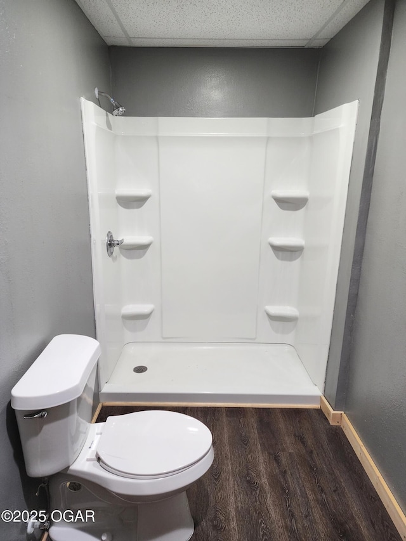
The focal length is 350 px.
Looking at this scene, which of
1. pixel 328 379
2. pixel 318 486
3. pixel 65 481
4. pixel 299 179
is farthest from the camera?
pixel 299 179

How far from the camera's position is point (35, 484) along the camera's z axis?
1285mm

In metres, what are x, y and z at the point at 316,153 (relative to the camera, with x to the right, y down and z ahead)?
(0.74, -0.76, 2.24)

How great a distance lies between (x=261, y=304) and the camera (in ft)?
8.68

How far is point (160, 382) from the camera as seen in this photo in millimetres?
2238

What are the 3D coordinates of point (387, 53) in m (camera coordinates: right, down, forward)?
(0.83, -0.97, 1.54)

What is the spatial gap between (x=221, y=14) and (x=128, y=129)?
0.92 metres

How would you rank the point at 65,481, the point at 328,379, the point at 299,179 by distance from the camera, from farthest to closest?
1. the point at 299,179
2. the point at 328,379
3. the point at 65,481

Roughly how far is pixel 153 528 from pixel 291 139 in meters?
2.28

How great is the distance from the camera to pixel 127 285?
261 centimetres

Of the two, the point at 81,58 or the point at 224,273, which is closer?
the point at 81,58

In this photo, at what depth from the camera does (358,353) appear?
5.88ft

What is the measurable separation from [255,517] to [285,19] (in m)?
2.34

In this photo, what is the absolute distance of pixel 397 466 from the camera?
1.44 m

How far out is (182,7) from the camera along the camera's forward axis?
5.36 ft

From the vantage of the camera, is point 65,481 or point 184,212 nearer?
point 65,481

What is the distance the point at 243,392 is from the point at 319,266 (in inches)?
36.0

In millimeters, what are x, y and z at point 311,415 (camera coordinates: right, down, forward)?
(653, 867, 2070)

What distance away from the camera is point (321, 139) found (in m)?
2.15

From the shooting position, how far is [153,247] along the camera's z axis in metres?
2.55

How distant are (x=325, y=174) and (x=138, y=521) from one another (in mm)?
1976

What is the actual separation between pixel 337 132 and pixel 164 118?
1.11m

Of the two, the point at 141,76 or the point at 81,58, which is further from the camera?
the point at 141,76
